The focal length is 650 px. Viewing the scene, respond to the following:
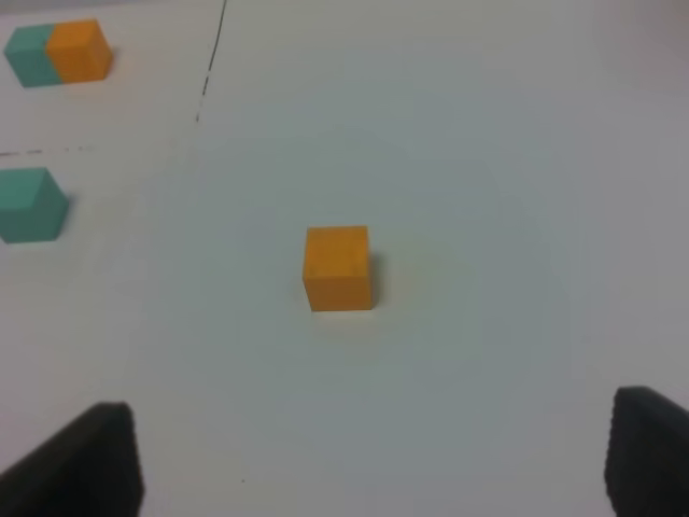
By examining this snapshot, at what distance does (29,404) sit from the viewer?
0.409m

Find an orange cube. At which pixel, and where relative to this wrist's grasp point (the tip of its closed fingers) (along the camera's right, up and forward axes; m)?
(339,268), offset (-0.006, 0.027, 0.284)

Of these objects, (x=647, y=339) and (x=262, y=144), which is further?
(x=262, y=144)

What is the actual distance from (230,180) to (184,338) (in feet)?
0.493

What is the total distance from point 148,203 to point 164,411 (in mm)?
187

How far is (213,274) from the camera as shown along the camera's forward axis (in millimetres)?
464

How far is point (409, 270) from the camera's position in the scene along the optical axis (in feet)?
1.476

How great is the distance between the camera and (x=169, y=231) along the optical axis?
495mm

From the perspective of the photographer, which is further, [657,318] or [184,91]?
[184,91]

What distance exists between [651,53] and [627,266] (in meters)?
0.250

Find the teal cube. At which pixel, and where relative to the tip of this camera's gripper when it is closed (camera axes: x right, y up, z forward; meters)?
(31, 204), offset (-0.225, 0.072, 0.345)

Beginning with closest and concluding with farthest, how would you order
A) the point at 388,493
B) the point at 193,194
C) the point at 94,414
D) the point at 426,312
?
the point at 94,414, the point at 388,493, the point at 426,312, the point at 193,194

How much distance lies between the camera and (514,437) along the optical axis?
36.8 cm

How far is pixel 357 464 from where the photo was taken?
1.203 feet

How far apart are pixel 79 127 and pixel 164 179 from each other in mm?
118

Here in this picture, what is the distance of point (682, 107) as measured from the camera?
529mm

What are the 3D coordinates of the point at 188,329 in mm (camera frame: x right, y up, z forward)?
(-103, -44, 435)

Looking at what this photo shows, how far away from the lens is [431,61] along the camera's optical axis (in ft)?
1.974

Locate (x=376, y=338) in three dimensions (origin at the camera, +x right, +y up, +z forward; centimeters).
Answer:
(2.2, -4.9, 41.7)
